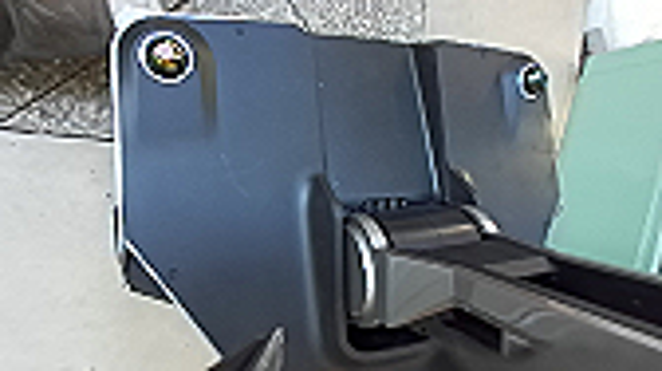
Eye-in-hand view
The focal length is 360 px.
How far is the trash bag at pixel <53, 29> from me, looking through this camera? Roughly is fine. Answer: around 46 cm
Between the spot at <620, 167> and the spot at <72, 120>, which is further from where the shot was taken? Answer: the spot at <620, 167>
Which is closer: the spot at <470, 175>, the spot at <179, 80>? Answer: the spot at <179, 80>
